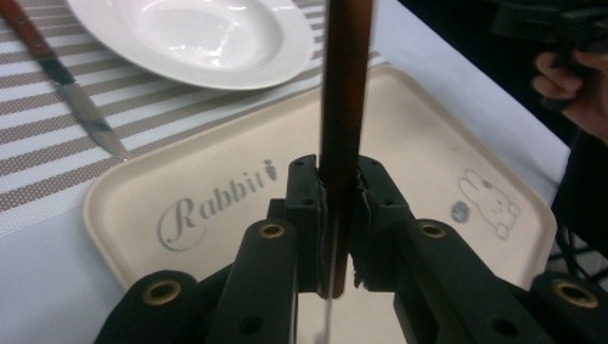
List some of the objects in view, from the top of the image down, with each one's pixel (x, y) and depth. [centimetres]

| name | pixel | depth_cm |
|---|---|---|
| white plate | [211, 43] | 30.2 |
| striped placemat | [48, 164] | 19.2 |
| beige rectangular tray | [188, 205] | 20.8 |

